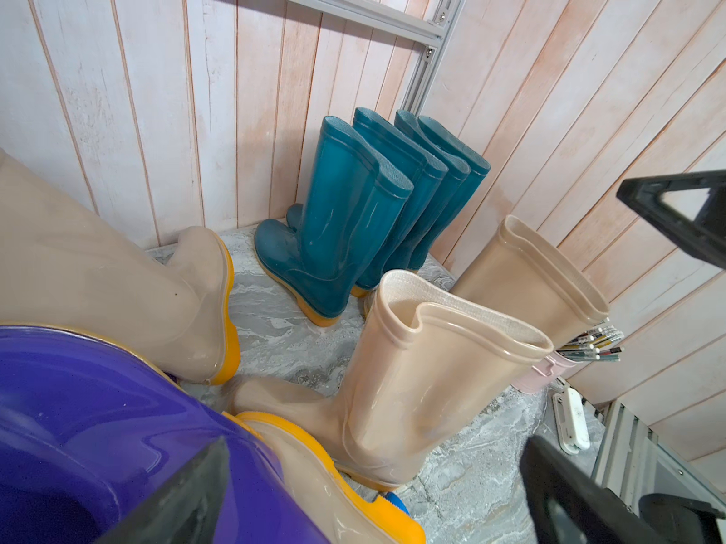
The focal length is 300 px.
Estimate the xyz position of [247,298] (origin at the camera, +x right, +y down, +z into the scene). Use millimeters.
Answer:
(-184, 41, 493)

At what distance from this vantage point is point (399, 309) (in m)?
0.223

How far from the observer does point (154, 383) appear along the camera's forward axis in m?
0.223

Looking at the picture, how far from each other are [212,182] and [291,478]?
0.460 metres

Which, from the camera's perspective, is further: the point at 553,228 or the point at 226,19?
the point at 553,228

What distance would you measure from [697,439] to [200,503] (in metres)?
0.851

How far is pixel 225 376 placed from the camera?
372 mm

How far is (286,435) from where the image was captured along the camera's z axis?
0.964 ft

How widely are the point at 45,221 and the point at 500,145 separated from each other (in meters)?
0.697

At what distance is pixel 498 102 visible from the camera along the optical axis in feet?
2.026

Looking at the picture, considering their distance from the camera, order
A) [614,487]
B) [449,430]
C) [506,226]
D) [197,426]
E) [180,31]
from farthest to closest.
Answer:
1. [614,487]
2. [180,31]
3. [506,226]
4. [449,430]
5. [197,426]

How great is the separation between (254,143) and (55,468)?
492 millimetres

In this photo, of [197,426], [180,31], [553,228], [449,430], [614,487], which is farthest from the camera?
[553,228]

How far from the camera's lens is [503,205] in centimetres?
66.9

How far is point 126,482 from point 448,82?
77.7 cm

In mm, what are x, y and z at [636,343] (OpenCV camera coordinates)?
(533, 131, 568)

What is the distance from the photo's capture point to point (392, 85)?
0.673m

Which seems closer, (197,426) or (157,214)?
(197,426)

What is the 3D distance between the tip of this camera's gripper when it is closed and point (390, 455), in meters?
0.231

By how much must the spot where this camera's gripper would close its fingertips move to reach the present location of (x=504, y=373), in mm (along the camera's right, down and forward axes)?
(109, 24, 142)

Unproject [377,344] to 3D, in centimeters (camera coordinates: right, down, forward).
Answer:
(1.1, 4.9, 21.8)

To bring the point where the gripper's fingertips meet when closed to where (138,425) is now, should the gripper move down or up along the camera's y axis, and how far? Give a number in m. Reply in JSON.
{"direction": "down", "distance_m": 0.038}

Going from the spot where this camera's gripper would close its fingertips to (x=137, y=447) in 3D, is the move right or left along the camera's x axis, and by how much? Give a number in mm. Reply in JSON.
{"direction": "left", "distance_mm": 138}

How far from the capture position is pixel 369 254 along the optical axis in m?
0.410

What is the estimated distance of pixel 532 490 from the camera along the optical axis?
86 millimetres

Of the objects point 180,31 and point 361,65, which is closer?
point 180,31

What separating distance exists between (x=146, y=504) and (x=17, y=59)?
1.561 feet
